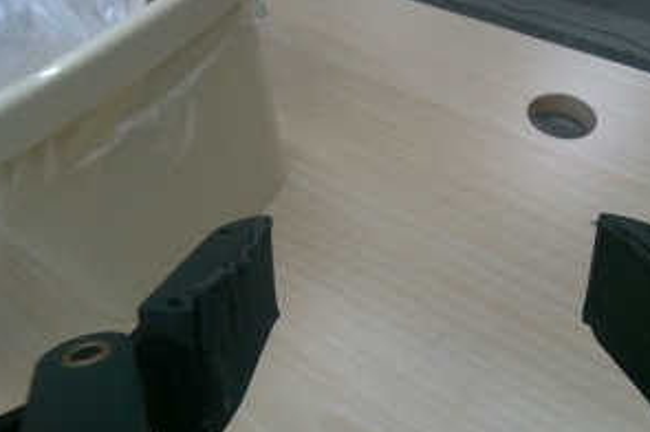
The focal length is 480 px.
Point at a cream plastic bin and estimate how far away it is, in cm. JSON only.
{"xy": [113, 157], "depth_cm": 18.8}
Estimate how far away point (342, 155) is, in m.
0.332
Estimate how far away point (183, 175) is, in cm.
22.6
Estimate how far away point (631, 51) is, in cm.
144.4
